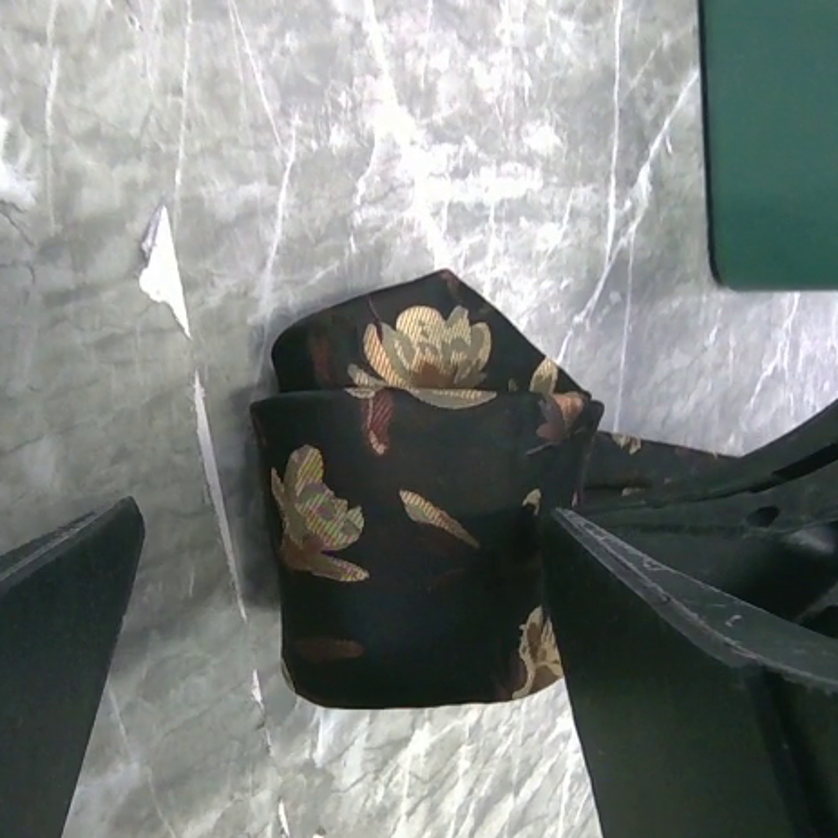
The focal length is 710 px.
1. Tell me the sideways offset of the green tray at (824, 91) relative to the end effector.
Should be 20 cm right.
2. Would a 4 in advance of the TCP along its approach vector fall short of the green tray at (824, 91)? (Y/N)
Y
